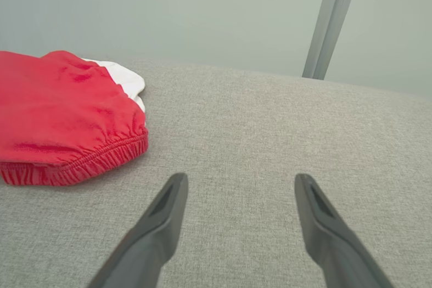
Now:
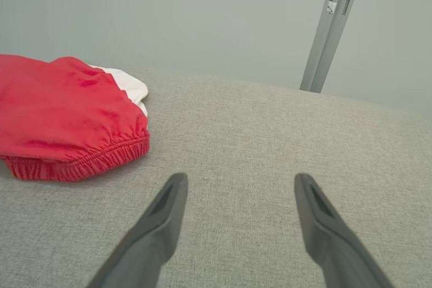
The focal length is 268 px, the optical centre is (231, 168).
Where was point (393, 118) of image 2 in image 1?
[404, 105]
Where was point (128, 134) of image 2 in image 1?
[125, 133]
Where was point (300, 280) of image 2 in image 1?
[316, 286]
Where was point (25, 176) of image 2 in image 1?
[16, 181]
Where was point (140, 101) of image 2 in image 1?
[137, 96]
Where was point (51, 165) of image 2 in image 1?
[43, 169]
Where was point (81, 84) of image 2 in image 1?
[74, 79]
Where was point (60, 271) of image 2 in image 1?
[57, 285]
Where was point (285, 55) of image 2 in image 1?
[286, 41]
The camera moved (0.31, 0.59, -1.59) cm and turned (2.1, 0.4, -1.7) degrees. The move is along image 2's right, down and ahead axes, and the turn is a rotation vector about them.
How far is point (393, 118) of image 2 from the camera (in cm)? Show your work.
Match in image 1: (404, 105)
Lens distortion: small
Corrected for the turn = (404, 105) rotated by (-2.1, -0.4, 1.7) degrees = (402, 121)
Parallax in x = 402 − 393 = 9 px, too small to triangulate
Estimated depth ≈ 40.8 cm
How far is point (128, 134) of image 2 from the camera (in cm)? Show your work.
Match in image 1: (125, 133)
Lens distortion: small
Corrected for the turn = (125, 133) rotated by (-2.1, -0.4, 1.7) degrees = (124, 140)
Parallax in y = 140 − 134 = 6 px, too small to triangulate
Estimated depth ≈ 22.2 cm
